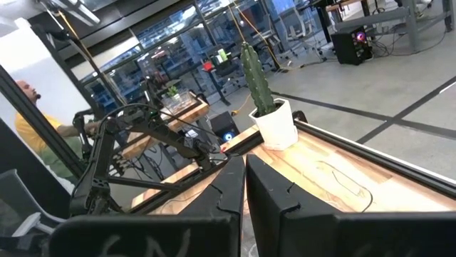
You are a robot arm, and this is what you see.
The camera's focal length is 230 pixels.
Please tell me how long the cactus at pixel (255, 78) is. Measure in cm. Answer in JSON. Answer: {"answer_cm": 24.0}
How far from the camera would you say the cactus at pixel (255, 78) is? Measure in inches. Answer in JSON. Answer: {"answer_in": 28.8}
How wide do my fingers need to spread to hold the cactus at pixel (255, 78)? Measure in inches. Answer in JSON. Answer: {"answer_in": 2.4}
